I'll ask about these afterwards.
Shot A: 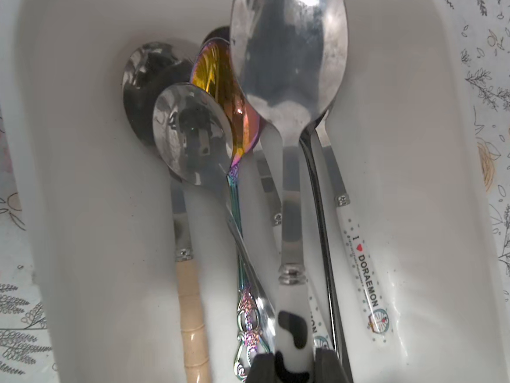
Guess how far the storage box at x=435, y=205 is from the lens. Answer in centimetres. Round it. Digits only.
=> 14
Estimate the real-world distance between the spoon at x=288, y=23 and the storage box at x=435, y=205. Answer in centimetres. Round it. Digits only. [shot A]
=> 11
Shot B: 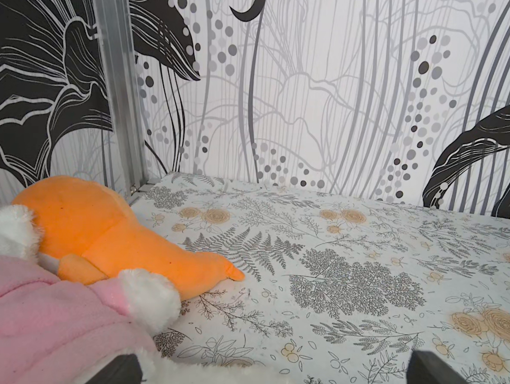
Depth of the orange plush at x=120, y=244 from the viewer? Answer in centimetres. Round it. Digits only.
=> 26
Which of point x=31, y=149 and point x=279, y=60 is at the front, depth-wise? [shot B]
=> point x=31, y=149
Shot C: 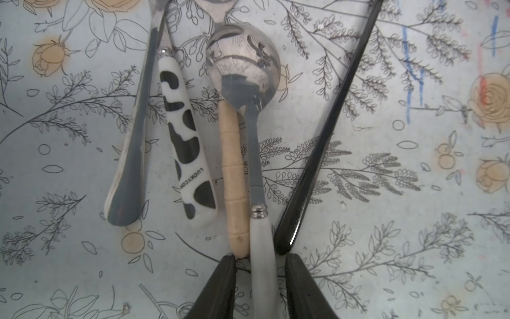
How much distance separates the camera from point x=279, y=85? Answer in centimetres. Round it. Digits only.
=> 10
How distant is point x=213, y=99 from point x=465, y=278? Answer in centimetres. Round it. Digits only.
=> 17
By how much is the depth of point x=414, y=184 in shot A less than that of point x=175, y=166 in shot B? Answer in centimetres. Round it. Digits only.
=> 40
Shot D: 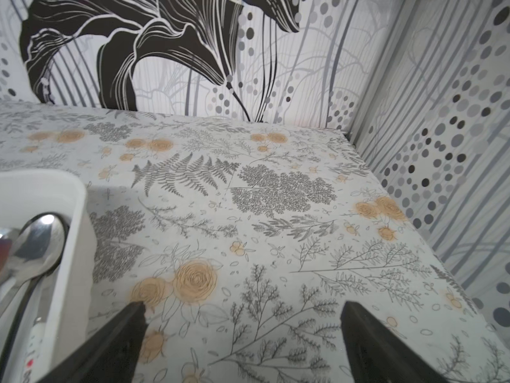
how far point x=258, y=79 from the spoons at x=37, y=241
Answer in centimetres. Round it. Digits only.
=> 40
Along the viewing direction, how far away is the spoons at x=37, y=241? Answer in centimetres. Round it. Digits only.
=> 18
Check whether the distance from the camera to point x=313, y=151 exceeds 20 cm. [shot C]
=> No
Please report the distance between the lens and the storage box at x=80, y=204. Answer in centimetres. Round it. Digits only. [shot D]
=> 16
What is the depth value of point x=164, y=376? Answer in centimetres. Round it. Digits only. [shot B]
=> 17
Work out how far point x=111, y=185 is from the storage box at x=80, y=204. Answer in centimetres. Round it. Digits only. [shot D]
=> 12
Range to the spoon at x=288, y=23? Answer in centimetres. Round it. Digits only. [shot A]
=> 11
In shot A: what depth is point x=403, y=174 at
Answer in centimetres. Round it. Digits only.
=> 16
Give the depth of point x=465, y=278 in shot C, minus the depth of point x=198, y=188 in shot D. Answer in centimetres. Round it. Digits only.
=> -19
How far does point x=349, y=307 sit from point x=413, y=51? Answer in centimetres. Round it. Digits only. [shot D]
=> 46
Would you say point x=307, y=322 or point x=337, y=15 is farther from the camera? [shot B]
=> point x=337, y=15
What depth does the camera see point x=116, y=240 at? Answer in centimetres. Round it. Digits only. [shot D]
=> 21
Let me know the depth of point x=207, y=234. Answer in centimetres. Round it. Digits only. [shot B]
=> 39
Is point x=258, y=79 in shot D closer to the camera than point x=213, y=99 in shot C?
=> No
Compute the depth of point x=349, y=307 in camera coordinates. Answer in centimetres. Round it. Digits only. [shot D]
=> 9
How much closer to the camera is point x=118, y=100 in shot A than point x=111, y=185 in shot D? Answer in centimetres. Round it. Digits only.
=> 11
